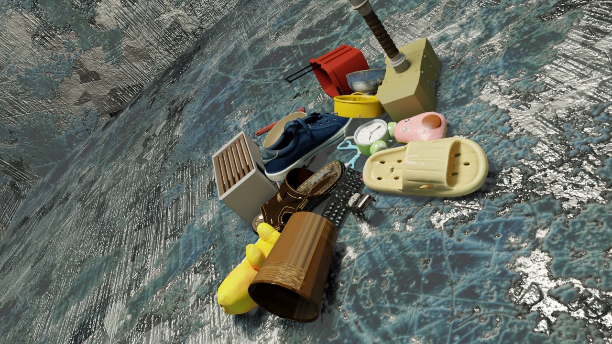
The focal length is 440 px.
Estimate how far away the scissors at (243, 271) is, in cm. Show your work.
Opposite edges: (247, 244), (235, 307)
True size parallel to the image plane: about 14.3 cm
Size in the image = sqrt((247 - 235)^2 + (307 - 244)^2) = 64 px
Depth = focal length * true size / size in the image = 440 * 14.3 / 64 = 98.3 cm
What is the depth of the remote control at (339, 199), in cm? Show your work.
Opposite edges: (357, 171), (331, 221)
True size parallel to the image plane: about 11.9 cm
Size in the image = sqrt((357 - 331)^2 + (221 - 171)^2) = 56 px
Depth = focal length * true size / size in the image = 440 * 11.9 / 56 = 93.5 cm
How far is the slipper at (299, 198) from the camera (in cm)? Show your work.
Opposite edges: (254, 232), (340, 161)
True size parallel to the image plane: about 25.2 cm
Size in the image = sqrt((340 - 254)^2 + (232 - 161)^2) = 112 px
Depth = focal length * true size / size in the image = 440 * 25.2 / 112 = 99.0 cm
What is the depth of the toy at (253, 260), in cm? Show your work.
Opposite edges: (277, 231), (225, 313)
True size parallel to the image plane: about 20.0 cm
Size in the image = sqrt((277 - 225)^2 + (313 - 231)^2) = 97 px
Depth = focal length * true size / size in the image = 440 * 20.0 / 97 = 90.7 cm
